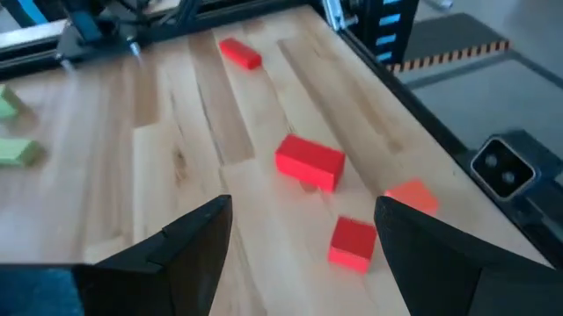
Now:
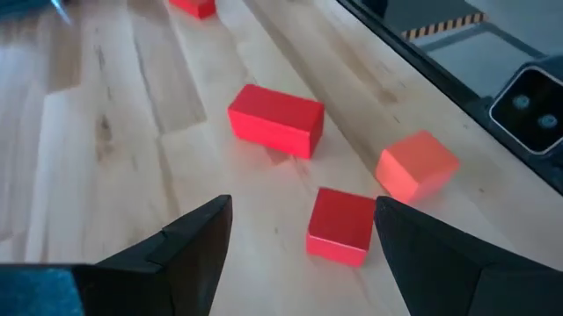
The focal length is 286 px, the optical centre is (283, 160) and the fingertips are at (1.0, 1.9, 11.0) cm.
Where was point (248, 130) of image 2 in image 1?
[288, 169]
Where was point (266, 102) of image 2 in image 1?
[304, 149]
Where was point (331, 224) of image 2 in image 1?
[346, 241]
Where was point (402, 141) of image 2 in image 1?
[400, 186]
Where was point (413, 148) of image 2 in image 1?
[407, 191]
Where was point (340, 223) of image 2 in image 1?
[353, 241]
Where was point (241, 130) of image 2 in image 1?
[283, 168]
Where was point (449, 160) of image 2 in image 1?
[432, 202]
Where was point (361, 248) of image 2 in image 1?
[365, 258]
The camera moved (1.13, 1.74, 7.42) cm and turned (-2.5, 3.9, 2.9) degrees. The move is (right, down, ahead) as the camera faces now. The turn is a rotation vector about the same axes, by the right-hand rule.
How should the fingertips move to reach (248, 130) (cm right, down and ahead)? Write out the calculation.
Match in image 1: (288, 169)
Lens distortion: small
Corrected for the turn = (288, 169) rotated by (2.5, -3.9, -2.9) degrees = (269, 157)
Disparity in y = 157 − 130 = 27 px
Pixels from centre = 157 − 160 = -3 px
Depth = (focal length × move down − pixels from centre × move ahead) / disparity = (286 × 1.74 − (-3) × 7.42) / 27 = (497.64 − (-22.26)) / 27 = 519.9 / 27 = 19.3 cm
Right of the camera = (x − centre x) × depth / focal length = (248 − 283) × 19.3 / 286 = -2.4 cm
Down from the camera = (y − centre y) × depth / focal length = (130 − 160) × 19.3 / 286 = -2.0 cm
From the fingertips = (right, down, depth) − fingertips = (-2.4, -2.0, 19.3) − (1.0, 1.9, 11.0) = (-3.4, -3.9, 8.3) cm
Is that point where the fingertips would close? no
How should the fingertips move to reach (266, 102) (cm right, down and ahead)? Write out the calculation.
Match in image 1: (304, 149)
Lens distortion: small
Corrected for the turn = (304, 149) rotated by (2.5, -3.9, -2.9) degrees = (284, 136)
Disparity in y = 136 − 102 = 34 px
Pixels from centre = 136 − 160 = -24 px
Depth = (focal length × move down − pixels from centre × move ahead) / disparity = (286 × 1.74 − (-24) × 7.42) / 34 = (497.64 − (-178.08)) / 34 = 675.72 / 34 = 19.9 cm
Right of the camera = (x − centre x) × depth / focal length = (266 − 283) × 19.9 / 286 = -1.2 cm
Down from the camera = (y − centre y) × depth / focal length = (102 − 160) × 19.9 / 286 = -4.0 cm
From the fingertips = (right, down, depth) − fingertips = (-1.2, -4.0, 19.9) − (1.0, 1.9, 11.0) = (-2.2, -5.9, 8.9) cm
Is that point where the fingertips would close? no
